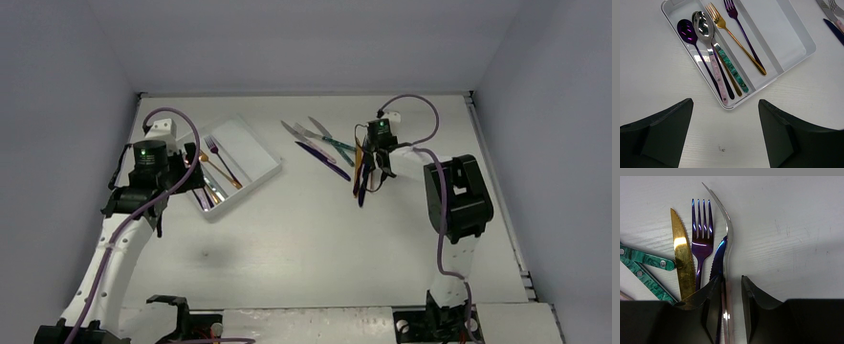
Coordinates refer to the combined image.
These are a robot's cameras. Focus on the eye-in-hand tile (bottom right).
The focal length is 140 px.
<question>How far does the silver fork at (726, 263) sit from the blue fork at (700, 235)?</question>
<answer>4.1 cm</answer>
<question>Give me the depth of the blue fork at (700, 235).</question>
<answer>14.7 cm</answer>
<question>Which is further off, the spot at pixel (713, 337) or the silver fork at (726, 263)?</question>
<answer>The silver fork at (726, 263)</answer>
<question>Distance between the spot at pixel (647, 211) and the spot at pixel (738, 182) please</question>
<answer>10.4 cm</answer>
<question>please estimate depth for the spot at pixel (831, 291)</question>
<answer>14.9 cm</answer>
